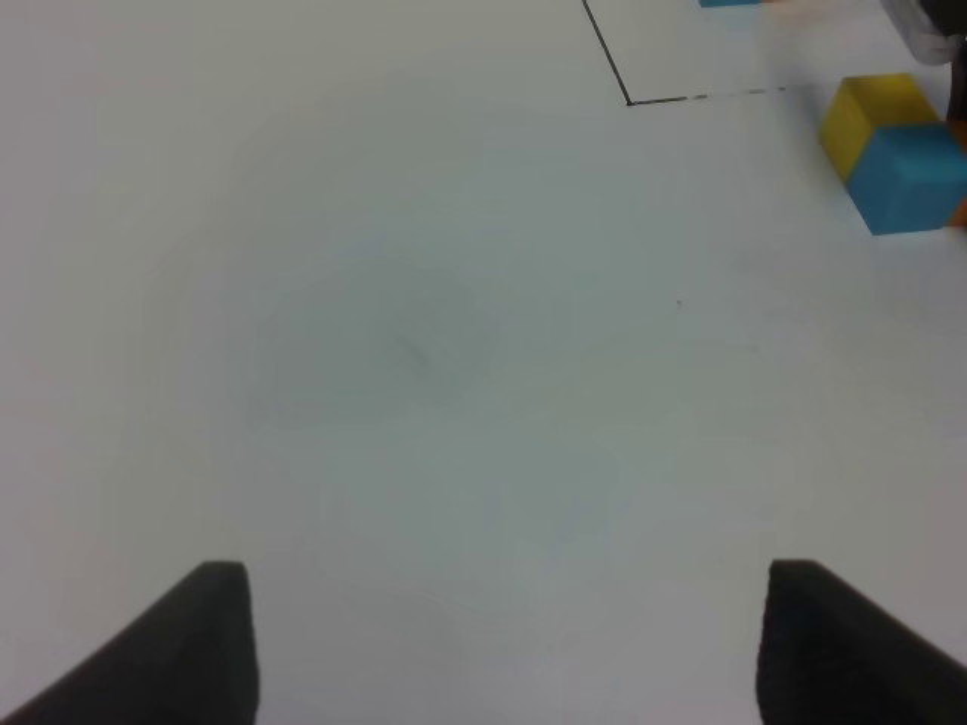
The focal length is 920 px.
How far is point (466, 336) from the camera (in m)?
0.421
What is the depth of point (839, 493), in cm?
38.0
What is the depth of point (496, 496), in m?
0.376
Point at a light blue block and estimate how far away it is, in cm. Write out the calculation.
Position in the image: (908, 180)
Edge pixels: (903, 127), (910, 231)
Size in the image = sqrt((910 - 903)**2 + (231 - 127)**2) = 104 px
True size ~ 5.0 cm
Depth = focal length * true size / size in the image = 920 * 5.0 / 104 = 44.2 cm
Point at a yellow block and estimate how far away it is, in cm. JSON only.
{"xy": [871, 101], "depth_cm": 45.6}
